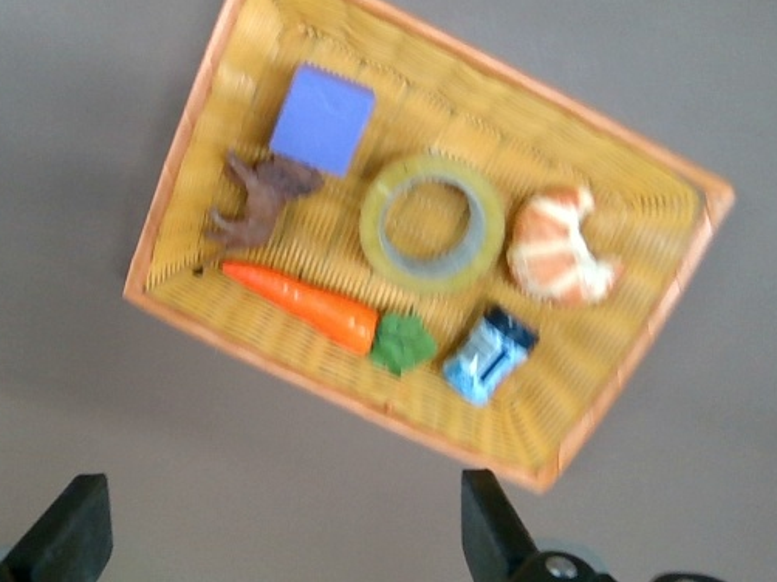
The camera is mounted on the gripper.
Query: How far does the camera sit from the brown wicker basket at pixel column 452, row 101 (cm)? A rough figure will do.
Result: 48
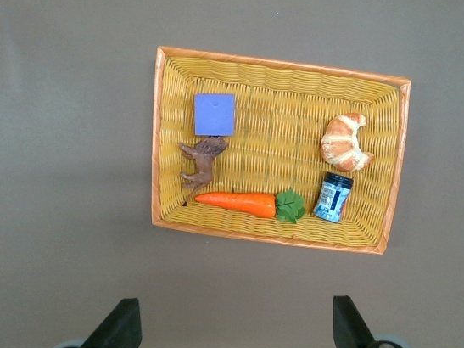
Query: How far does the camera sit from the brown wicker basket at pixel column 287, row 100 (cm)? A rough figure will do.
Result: 56
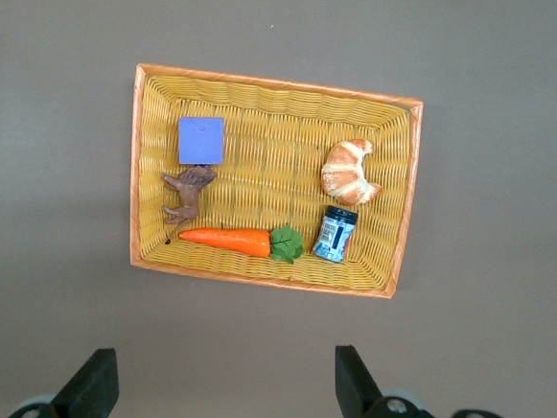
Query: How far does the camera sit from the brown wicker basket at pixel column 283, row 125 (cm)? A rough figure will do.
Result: 56
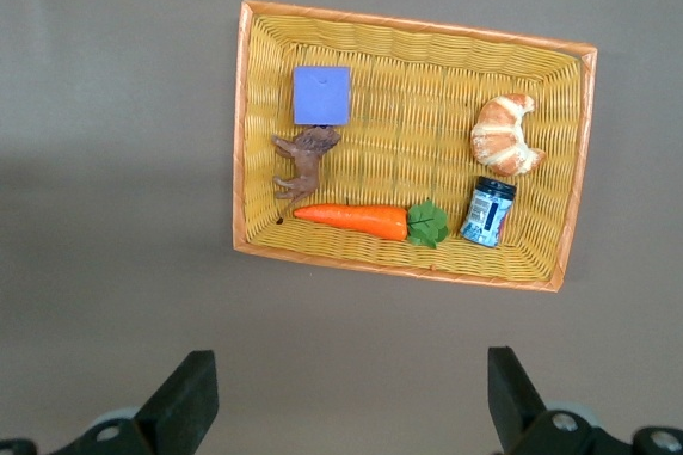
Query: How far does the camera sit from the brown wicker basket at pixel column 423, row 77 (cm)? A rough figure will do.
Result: 57
